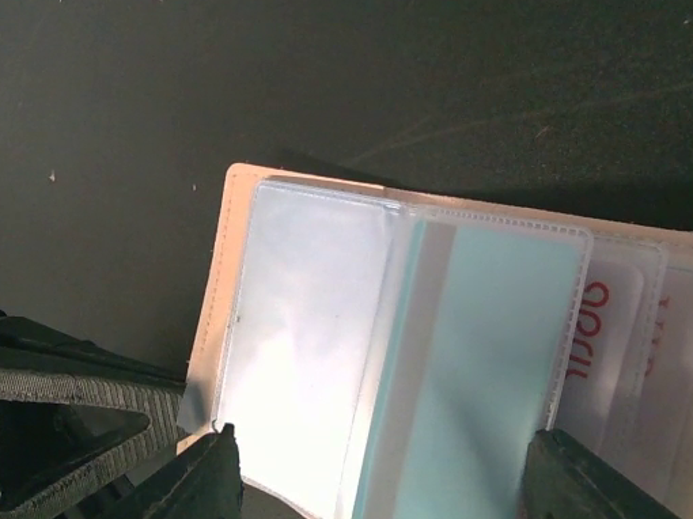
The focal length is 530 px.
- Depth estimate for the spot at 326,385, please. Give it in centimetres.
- 14.6 centimetres.
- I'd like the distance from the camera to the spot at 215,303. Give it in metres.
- 0.177 metres.
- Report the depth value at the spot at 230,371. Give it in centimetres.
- 16.8 centimetres.
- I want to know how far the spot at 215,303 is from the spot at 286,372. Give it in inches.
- 1.5 inches.
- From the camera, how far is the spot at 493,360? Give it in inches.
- 3.9 inches.
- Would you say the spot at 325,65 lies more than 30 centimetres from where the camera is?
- No.
